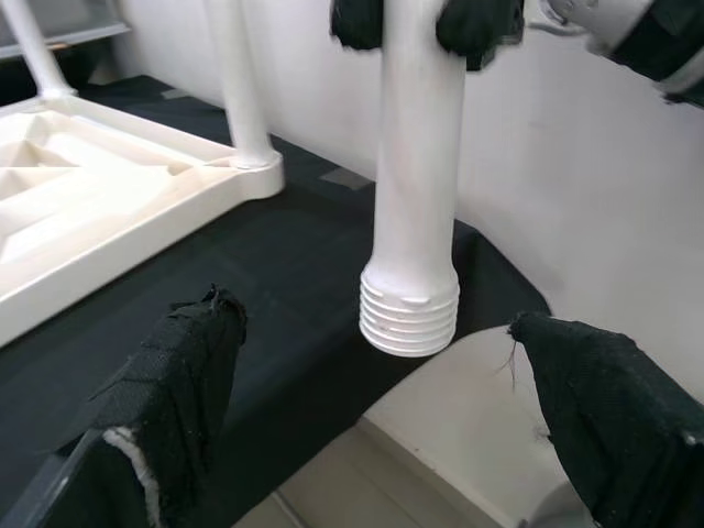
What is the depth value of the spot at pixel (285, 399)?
approx. 13 in

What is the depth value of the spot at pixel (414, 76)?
approx. 9 in

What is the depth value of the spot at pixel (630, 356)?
approx. 3 in

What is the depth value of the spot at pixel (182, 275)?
approx. 17 in

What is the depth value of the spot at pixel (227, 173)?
approx. 21 in

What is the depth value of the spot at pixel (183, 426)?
approx. 3 in

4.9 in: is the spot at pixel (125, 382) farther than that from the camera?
nope

